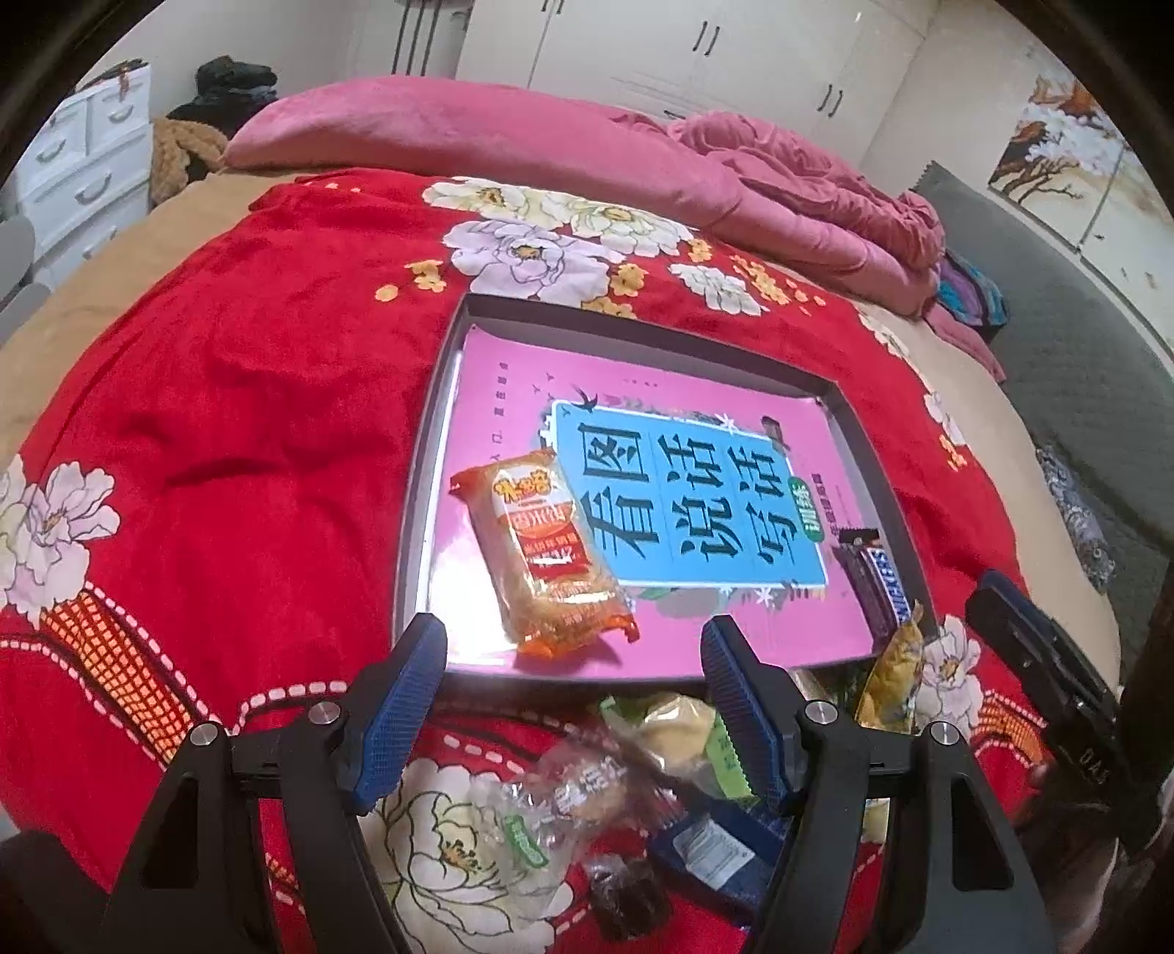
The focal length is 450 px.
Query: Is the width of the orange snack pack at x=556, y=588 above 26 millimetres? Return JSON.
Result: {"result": true}
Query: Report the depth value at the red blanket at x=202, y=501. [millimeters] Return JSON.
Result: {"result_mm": 173}
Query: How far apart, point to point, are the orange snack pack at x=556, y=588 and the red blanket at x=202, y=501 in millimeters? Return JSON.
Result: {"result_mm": 187}
